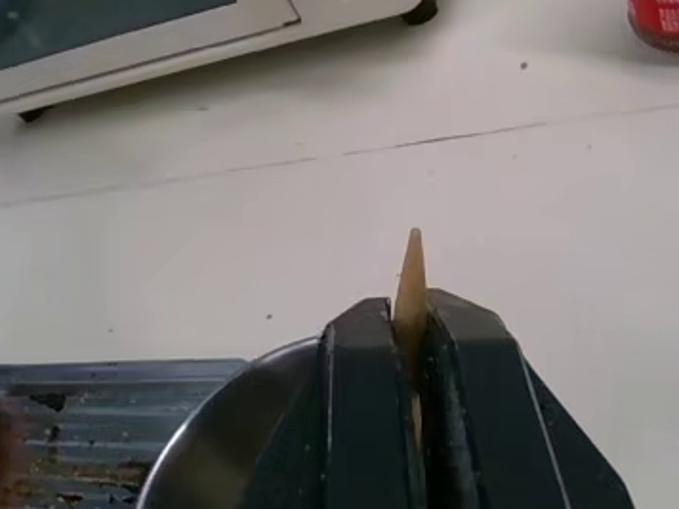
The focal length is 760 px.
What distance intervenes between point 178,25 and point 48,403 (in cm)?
19.7

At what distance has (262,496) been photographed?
0.07 metres

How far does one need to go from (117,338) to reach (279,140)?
0.12 meters

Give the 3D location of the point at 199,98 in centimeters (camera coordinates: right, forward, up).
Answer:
(-8.2, 44.2, 9.1)

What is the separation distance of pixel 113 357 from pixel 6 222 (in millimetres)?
187

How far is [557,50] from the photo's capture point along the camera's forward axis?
320 mm

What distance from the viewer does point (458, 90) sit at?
1.096 ft

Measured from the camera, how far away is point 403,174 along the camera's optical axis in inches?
12.39

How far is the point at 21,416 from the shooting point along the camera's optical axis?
0.31 m

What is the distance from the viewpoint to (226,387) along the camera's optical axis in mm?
197

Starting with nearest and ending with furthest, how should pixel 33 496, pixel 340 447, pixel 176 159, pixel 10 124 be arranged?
pixel 340 447
pixel 33 496
pixel 176 159
pixel 10 124

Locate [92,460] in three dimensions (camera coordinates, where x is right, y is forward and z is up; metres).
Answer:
(-0.089, 0.272, -0.075)

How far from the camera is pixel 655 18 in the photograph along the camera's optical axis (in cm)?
27.8

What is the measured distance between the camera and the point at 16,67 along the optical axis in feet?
1.50

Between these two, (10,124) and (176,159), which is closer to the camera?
(176,159)

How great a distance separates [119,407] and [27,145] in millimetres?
299

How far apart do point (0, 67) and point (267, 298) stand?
277mm

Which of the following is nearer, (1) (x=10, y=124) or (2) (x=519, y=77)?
(2) (x=519, y=77)

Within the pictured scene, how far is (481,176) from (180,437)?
16.5 cm

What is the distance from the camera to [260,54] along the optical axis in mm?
437

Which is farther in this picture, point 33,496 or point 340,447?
point 33,496

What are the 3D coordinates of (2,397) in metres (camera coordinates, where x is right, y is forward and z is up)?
(-0.143, 0.322, -0.061)

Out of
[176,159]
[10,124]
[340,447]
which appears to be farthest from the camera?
[10,124]
